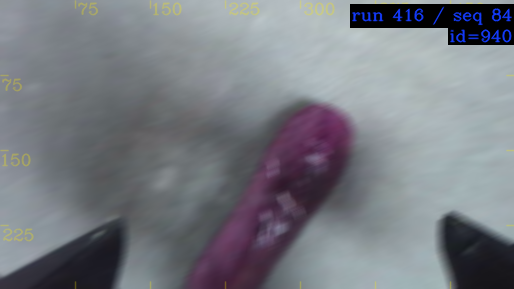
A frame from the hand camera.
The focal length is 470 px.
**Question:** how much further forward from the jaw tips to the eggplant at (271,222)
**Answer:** 0.096 m.

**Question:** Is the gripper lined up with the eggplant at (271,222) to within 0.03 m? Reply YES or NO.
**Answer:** NO.

